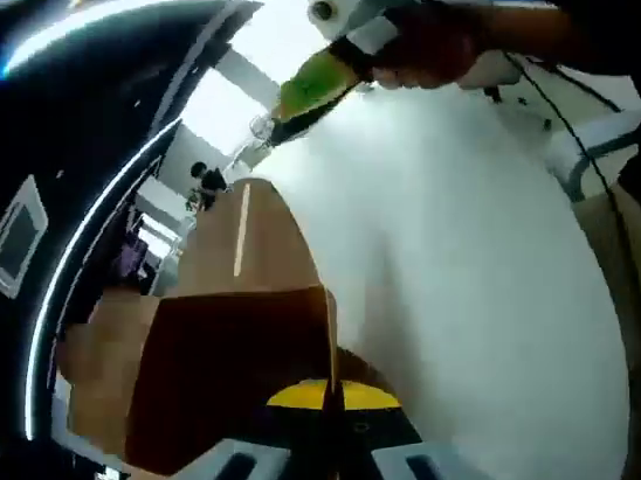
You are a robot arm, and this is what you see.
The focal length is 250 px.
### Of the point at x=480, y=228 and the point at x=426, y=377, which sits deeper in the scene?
The point at x=480, y=228.

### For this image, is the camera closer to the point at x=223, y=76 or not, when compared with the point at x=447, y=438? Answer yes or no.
No.

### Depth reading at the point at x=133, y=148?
338.8 cm.

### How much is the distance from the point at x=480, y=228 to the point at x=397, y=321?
8.6 cm.

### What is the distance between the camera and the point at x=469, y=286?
12.6 cm.

